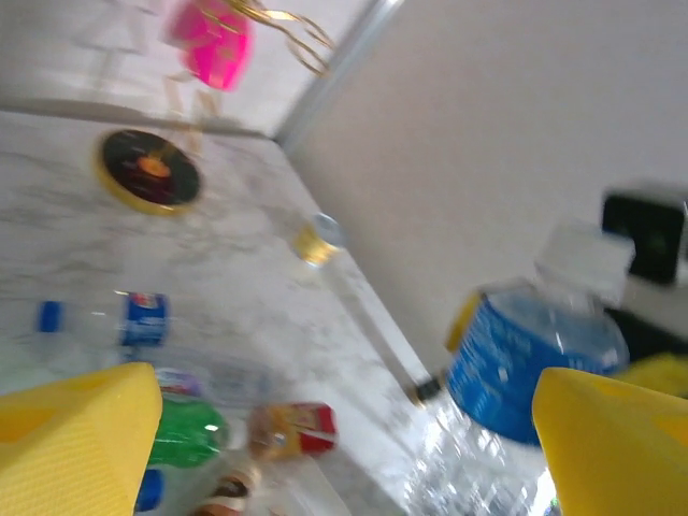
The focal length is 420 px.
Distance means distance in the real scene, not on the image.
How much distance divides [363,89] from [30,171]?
0.59 metres

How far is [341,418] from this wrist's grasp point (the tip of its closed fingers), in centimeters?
52.8

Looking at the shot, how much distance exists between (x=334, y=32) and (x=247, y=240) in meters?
0.44

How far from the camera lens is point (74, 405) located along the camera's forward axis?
0.07m

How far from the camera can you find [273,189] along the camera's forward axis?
813 mm

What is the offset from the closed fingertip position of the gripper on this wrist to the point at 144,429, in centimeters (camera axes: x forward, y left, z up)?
(-0.6, 4.3, -0.8)

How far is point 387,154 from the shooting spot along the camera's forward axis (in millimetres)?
840

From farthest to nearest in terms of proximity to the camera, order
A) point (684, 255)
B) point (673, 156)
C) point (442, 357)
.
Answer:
point (442, 357)
point (673, 156)
point (684, 255)

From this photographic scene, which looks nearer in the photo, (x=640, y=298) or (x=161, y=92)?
(x=640, y=298)

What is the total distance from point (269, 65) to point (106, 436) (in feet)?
2.62

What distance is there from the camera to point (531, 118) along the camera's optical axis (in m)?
0.68

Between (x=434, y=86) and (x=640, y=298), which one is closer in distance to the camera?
(x=640, y=298)

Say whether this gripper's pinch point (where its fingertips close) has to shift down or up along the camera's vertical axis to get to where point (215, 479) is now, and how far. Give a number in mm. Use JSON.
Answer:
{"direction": "down", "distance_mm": 193}

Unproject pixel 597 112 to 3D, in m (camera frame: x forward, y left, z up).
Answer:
(0.621, -0.380, 0.214)

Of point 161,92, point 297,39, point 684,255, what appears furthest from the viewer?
point 297,39

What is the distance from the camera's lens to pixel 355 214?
35.62 inches

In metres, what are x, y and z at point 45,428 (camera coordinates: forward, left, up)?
(0.066, 0.047, -0.027)

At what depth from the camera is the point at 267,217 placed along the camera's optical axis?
0.75 m

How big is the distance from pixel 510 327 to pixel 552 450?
0.09 m

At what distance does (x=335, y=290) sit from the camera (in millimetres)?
749

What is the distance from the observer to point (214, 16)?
0.55 metres

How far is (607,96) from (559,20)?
138 millimetres

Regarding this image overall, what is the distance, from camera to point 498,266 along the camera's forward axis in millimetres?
741

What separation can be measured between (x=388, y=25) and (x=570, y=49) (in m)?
0.33

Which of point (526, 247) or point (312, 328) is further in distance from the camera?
point (526, 247)

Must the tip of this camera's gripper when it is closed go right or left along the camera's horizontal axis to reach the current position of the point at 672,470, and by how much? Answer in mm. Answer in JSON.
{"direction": "right", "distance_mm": 44}

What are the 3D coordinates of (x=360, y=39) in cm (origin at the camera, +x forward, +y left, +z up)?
(80.9, -3.5, 42.0)
